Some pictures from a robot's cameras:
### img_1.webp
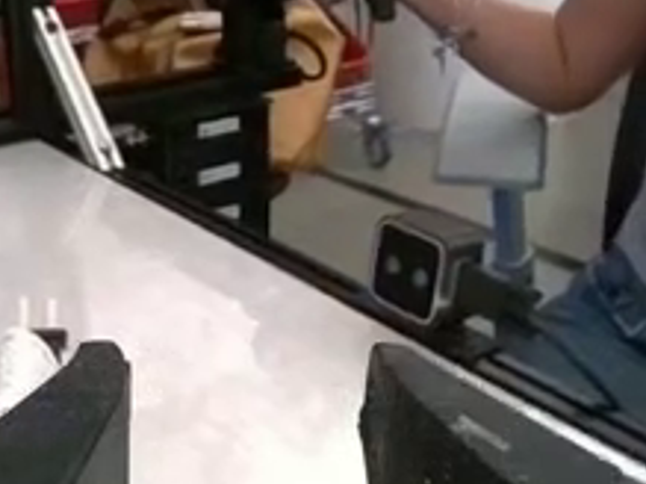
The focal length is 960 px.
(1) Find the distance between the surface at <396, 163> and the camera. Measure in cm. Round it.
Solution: 263 centimetres
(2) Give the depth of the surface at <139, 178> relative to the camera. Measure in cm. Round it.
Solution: 68 centimetres
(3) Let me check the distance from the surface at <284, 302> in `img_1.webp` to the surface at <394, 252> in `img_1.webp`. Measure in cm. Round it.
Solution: 6 centimetres
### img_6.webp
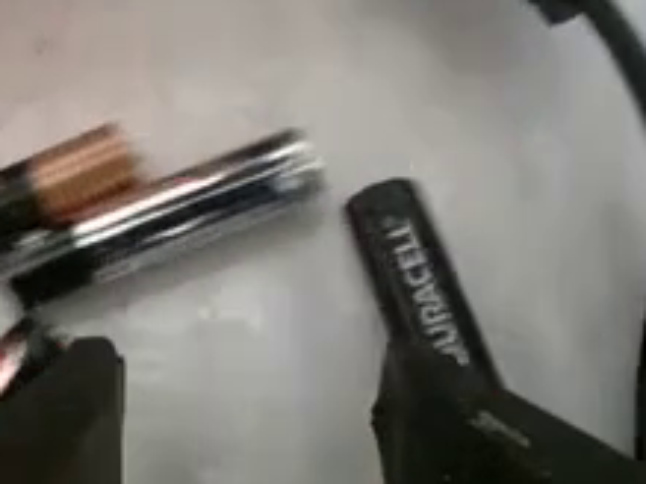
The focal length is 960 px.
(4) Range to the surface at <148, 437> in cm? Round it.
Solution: 12 centimetres
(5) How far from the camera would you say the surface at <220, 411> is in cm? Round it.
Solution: 12 centimetres
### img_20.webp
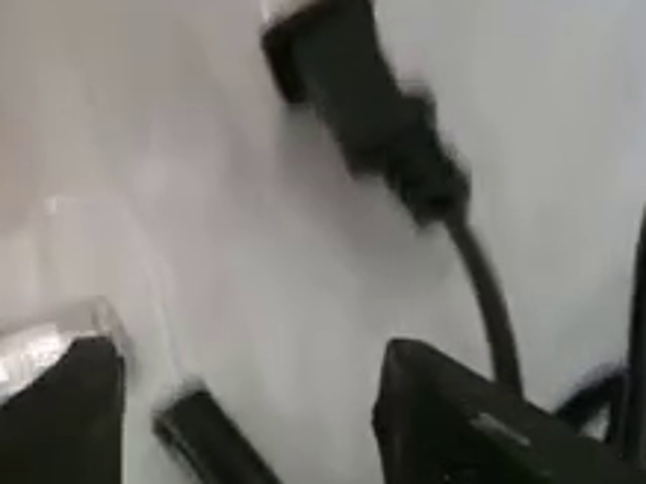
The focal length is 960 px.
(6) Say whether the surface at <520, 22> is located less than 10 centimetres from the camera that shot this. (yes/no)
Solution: No
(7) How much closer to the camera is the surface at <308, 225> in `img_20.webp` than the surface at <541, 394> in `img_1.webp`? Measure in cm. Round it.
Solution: 29 centimetres
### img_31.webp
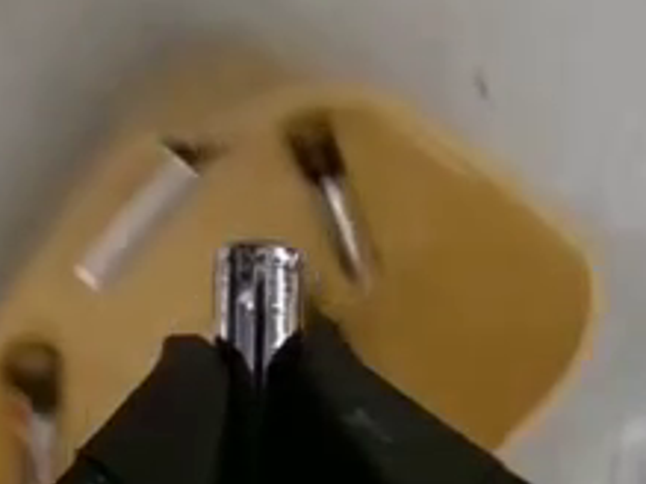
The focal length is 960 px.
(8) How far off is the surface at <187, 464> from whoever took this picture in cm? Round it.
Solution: 7 centimetres
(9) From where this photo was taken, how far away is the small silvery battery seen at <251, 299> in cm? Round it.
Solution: 10 centimetres
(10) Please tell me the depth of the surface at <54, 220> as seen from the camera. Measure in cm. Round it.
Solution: 22 centimetres
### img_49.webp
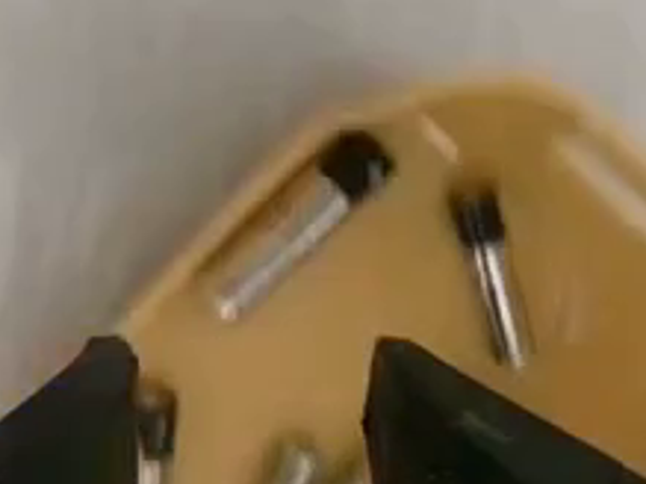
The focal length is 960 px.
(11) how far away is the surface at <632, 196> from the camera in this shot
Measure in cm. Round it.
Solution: 19 centimetres
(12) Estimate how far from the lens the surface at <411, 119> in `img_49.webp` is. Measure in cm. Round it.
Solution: 21 centimetres
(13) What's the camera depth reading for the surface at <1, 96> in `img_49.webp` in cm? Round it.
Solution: 20 centimetres
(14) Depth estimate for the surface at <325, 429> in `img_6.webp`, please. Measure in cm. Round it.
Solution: 12 centimetres
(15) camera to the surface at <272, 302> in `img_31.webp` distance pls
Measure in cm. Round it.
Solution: 10 centimetres
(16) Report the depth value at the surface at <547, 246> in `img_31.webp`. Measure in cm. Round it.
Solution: 21 centimetres
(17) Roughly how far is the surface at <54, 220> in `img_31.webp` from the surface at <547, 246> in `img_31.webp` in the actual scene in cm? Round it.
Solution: 11 centimetres
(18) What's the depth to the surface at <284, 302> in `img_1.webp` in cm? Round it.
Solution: 52 centimetres
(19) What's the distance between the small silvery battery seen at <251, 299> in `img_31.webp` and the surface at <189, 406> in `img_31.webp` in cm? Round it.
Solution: 2 centimetres
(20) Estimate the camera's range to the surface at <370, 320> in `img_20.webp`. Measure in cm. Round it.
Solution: 15 centimetres
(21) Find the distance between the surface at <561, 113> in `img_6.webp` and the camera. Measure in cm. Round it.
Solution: 14 centimetres
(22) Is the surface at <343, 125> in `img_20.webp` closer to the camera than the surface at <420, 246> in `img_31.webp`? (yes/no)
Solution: Yes
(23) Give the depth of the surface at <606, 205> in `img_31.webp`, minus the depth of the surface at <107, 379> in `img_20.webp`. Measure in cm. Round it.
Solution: 20 centimetres
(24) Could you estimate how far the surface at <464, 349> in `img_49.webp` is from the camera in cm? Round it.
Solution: 24 centimetres
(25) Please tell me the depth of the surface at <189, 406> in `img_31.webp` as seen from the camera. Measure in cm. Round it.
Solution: 8 centimetres
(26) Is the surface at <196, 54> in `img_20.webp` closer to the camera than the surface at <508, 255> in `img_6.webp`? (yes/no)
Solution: No
